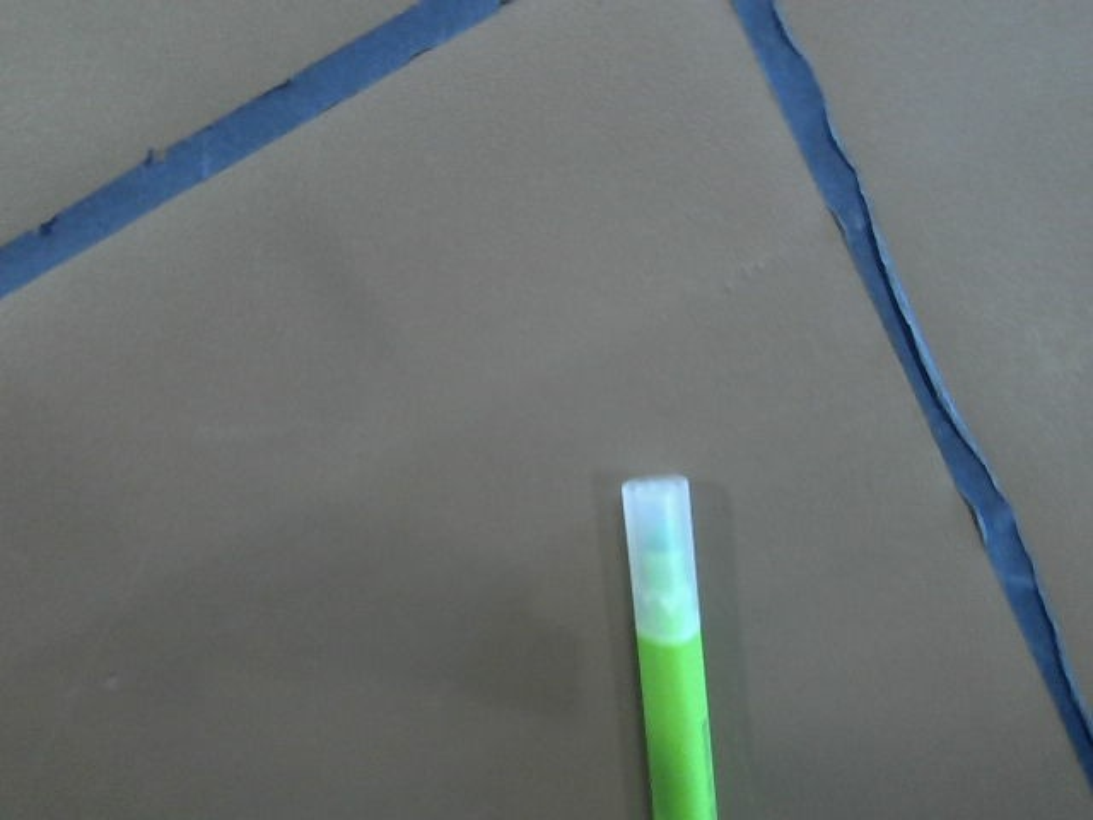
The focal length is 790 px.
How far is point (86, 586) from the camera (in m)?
0.197
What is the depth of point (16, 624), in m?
0.198
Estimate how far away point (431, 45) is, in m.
0.177
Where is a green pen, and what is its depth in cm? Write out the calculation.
Position in the image: (654, 503)
Edges: (637, 652), (700, 646)
Apparent size = √((700 − 637)² + (652 − 646)²) = 63 px
Real size ≈ 1.5 cm
Distance = focal length × real size ÷ apparent size = 790 × 1.5 ÷ 63 = 18.8 cm
